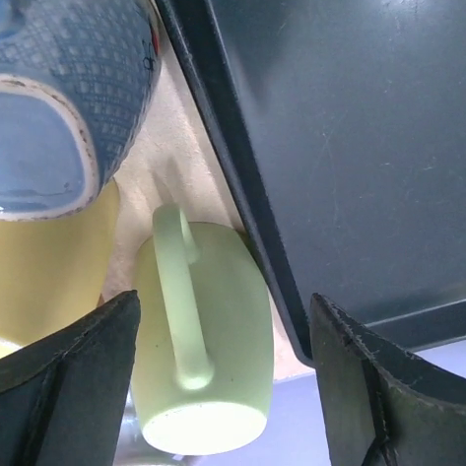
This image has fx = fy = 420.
Query: If the light green mug and the blue patterned vessel swapped places, which way would the blue patterned vessel have to move across the image, left or right?
Result: right
Query: Which direction, left or right as seen by the camera, moves the light green mug horizontally farther from the blue patterned vessel?
Result: right
Query: In the picture, is moving to the black tray at (431,126) from the centre a move away from or towards the left edge?
Result: away from
Query: Suppose the image is a map with north at the bottom. Is the light green mug north of the blue patterned vessel?
Result: yes
